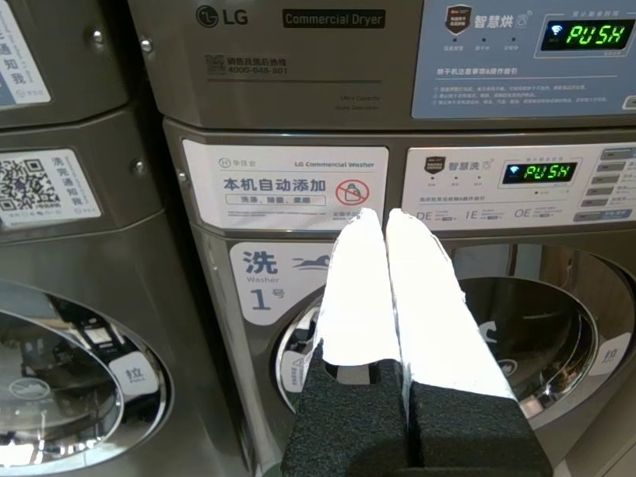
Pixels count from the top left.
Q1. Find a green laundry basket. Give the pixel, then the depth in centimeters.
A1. no green laundry basket in view

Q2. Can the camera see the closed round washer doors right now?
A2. yes

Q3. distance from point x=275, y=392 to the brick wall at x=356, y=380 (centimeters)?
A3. not in the image

